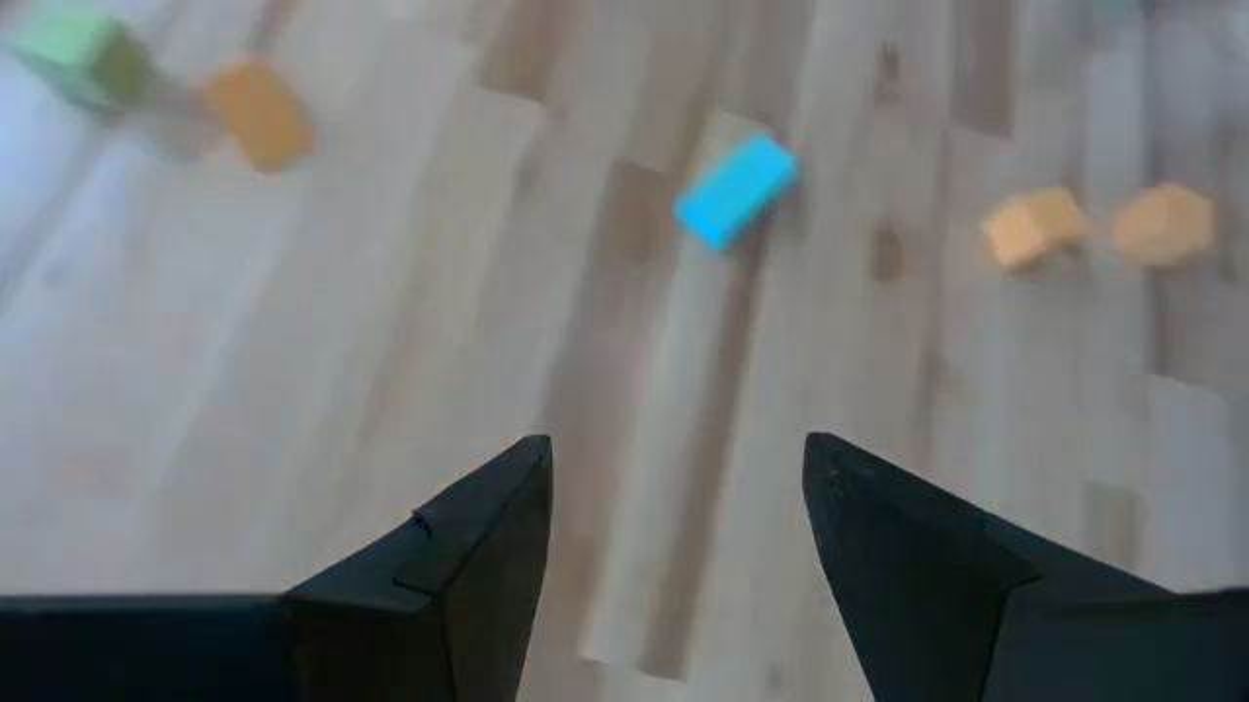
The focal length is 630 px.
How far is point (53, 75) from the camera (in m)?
0.27
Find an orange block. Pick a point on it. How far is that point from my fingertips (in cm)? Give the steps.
Where the fingertips would meet: at (687, 467), depth ≈ 11.0 cm
Orange block: at (258, 108), depth ≈ 28.1 cm
Ahead = object depth − fingertip depth = 28.1 − 11.0 = 17.1 cm
Right of the fingertips ≈ -17.6 cm
Down from the fingertips ≈ -13.1 cm
Straight-line distance = √(ahead² + right² + down²) = √(17.1² + (-17.6)² + (-13.1)²) = 27.8 cm
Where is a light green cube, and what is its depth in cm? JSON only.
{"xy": [75, 47], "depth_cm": 26.1}
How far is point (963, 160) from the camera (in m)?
0.36
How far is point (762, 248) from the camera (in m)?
0.32
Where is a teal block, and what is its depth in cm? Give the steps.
Location: (752, 176)
Opposite edges: (716, 167), (760, 213)
Apparent size = √((760 − 716)² + (213 − 167)²) = 64 px
Real size ≈ 3.2 cm
Depth = focal length × real size / apparent size = 630 × 3.2 / 64 = 31.5 cm
